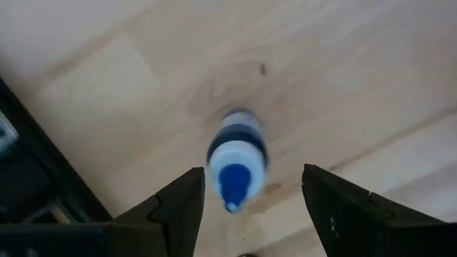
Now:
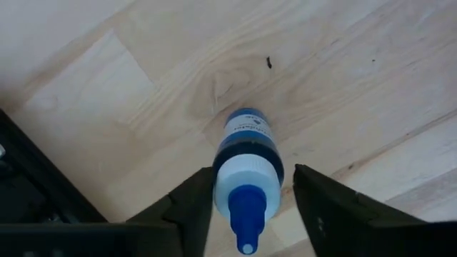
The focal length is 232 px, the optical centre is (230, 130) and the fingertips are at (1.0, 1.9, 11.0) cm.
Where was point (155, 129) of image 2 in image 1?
[157, 125]
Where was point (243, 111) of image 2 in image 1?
[237, 111]
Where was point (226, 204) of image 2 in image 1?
[217, 181]
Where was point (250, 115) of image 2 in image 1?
[243, 114]
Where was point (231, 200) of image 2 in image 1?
[221, 174]
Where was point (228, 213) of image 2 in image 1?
[218, 186]
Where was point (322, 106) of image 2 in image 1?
[311, 110]
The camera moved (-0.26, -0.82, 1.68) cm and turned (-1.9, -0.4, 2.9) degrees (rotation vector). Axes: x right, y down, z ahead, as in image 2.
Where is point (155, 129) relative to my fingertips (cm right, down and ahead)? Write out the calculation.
Match in image 1: (157, 125)
Lens distortion: small
Without the rotation = (157, 125) rotated by (1.9, 0.4, -2.9) degrees = (158, 121)
Shift in y = 121 - 129 = -8 px, too small to triangulate
Estimated depth ≈ 18.7 cm
Right of the camera = (x - centre x) * depth / focal length = (155 - 230) * 18.7 / 232 = -6.0 cm
Down from the camera = (y - centre y) * depth / focal length = (129 - 130) * 18.7 / 232 = -0.1 cm
From the fingertips = (right, down, depth) - fingertips = (-6.0, -0.1, 18.7) - (1.0, 1.9, 11.0) = (-7.0, -2.0, 7.7) cm
Between the fingers? no
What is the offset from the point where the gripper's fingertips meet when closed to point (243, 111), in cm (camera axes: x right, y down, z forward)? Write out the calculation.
Match in image 1: (237, 111)
Lens distortion: small
Without the rotation = (237, 111) rotated by (1.9, 0.4, -2.9) degrees = (237, 103)
Shift in y = 103 - 111 = -8 px, too small to triangulate
Estimated depth ≈ 16.7 cm
Right of the camera = (x - centre x) * depth / focal length = (243 - 230) * 16.7 / 232 = 0.9 cm
Down from the camera = (y - centre y) * depth / focal length = (111 - 130) * 16.7 / 232 = -1.4 cm
From the fingertips = (right, down, depth) - fingertips = (0.9, -1.4, 16.7) - (1.0, 1.9, 11.0) = (-0.1, -3.3, 5.7) cm
Between the fingers? no
